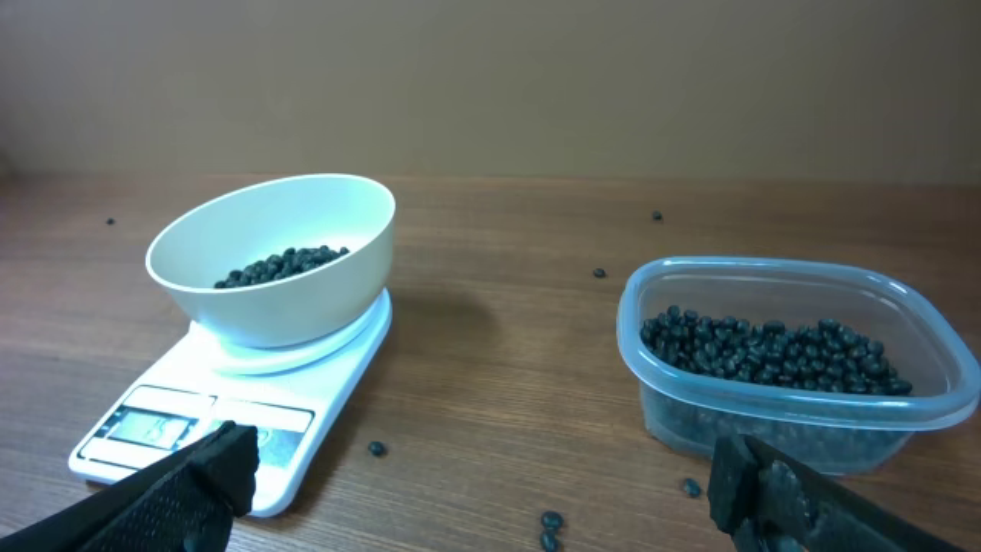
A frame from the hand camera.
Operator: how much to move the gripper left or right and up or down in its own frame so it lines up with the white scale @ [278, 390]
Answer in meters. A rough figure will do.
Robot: left 0.14, then down 0.13
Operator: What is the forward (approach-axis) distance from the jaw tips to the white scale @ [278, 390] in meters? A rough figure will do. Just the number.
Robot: 0.19
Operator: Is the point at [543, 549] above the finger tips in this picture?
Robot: no
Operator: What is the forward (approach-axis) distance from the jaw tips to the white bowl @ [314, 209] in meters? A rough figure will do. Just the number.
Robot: 0.33
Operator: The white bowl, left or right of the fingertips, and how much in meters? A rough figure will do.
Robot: left 0.15
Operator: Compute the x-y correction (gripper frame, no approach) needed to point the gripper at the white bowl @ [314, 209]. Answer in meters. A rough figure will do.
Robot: left 0.15, then down 0.05
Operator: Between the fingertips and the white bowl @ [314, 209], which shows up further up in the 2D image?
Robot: the white bowl @ [314, 209]
